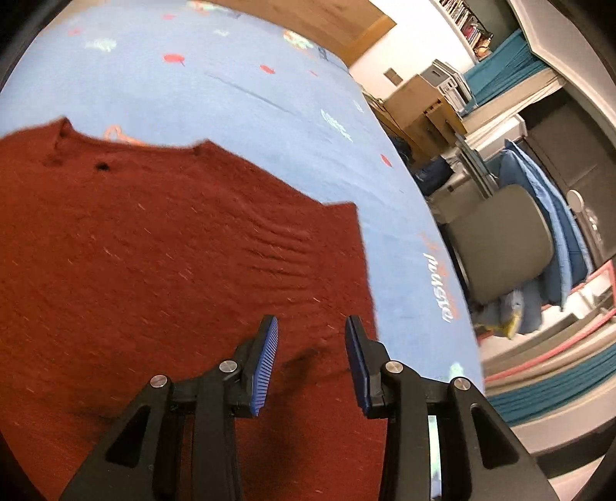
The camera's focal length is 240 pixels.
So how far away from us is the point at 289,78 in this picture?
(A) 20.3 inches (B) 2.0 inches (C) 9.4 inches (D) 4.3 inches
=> A
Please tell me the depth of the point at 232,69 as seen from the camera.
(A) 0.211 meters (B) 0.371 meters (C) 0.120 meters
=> B
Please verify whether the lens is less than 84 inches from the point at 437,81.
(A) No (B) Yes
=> B
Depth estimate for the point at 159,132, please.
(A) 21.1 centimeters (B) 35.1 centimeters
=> A
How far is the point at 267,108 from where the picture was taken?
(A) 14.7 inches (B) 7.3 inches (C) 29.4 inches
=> A
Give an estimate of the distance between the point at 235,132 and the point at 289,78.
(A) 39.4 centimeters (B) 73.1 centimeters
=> A
